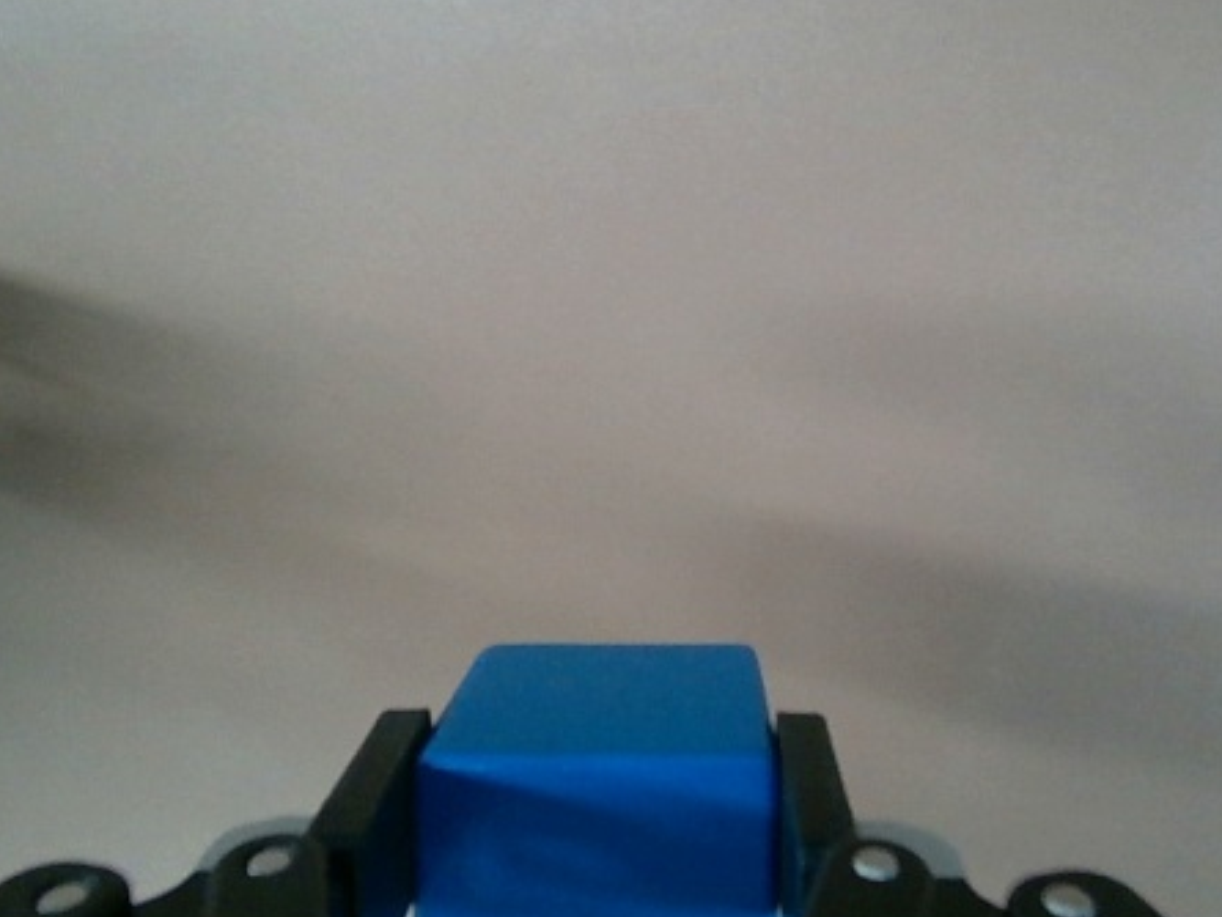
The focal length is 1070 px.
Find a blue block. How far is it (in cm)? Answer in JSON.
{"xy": [597, 781], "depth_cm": 13.4}
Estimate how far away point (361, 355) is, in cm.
37.6
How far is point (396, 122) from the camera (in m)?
0.354
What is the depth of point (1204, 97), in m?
0.320
